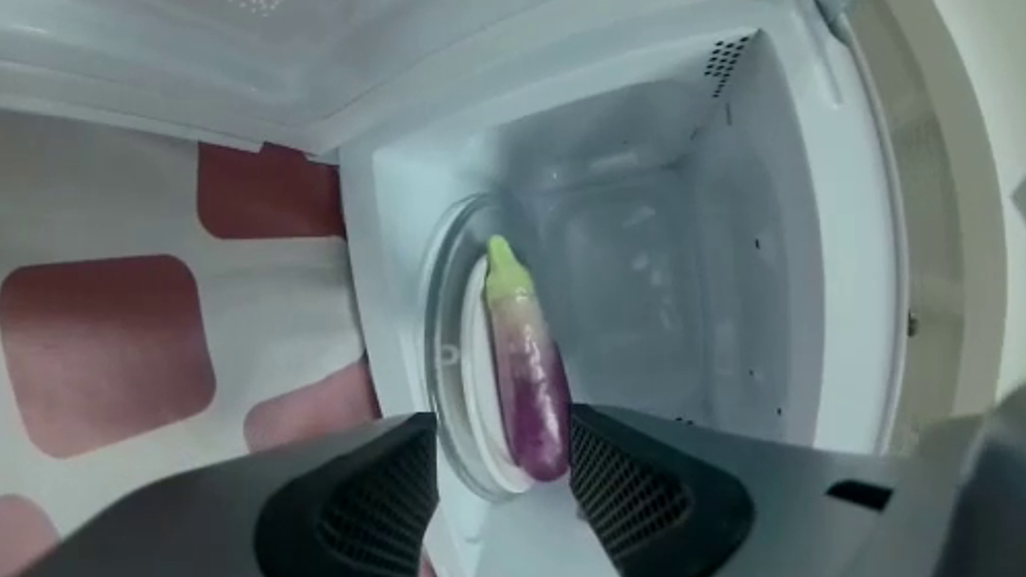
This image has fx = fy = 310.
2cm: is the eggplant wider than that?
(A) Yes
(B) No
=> (A)
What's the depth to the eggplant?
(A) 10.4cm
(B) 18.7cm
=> (B)
